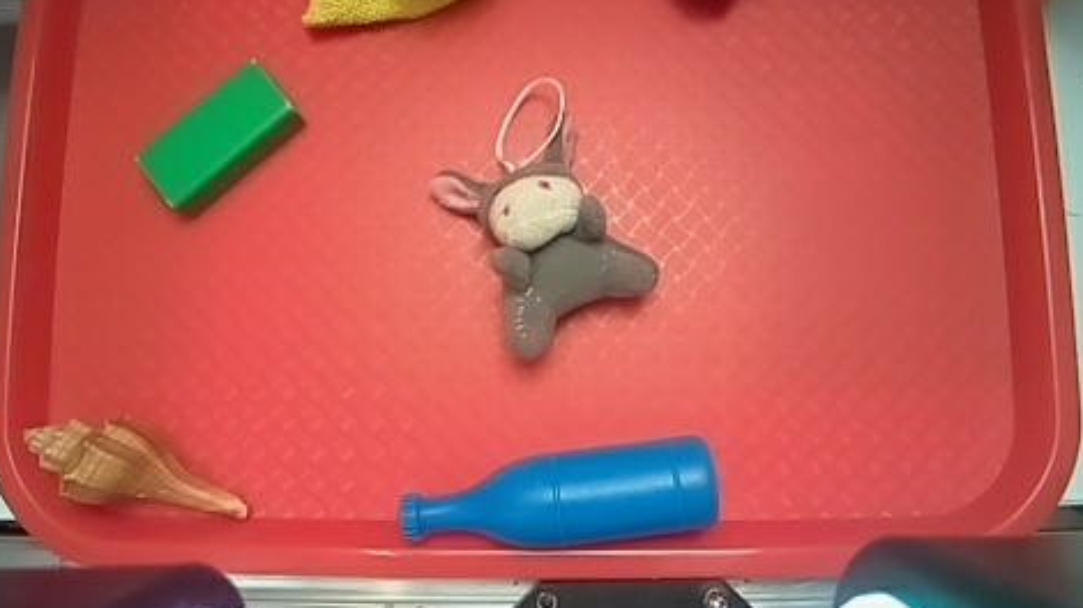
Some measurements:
Input: To put the shell at the image centre by turning the camera, should the camera turn right or left?
Output: Left.
Input: Sweeping across the picture rightward, which of the mouse or the block seen at 220,134 gets touched last?
Output: The mouse.
Input: Hauling the shell over to the blue bottle seen at 565,491, which side of the shell is the leading side, left or right?
Output: Right.
Input: Which side of the block seen at 220,134 would you tap to send it away from the middle of the picture, right or left?
Output: Right.
